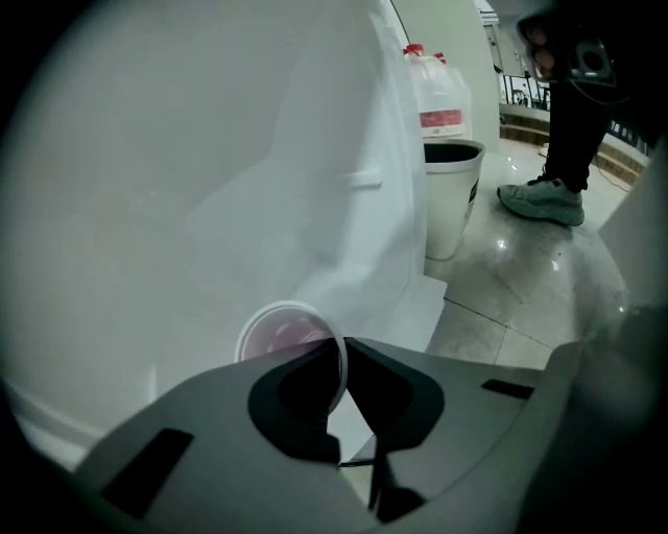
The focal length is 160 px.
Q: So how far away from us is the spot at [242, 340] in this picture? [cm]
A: 11.3 centimetres
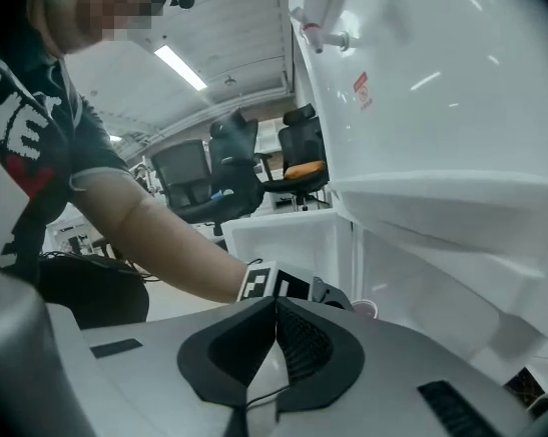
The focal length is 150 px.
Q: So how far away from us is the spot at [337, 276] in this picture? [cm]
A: 31.9 centimetres
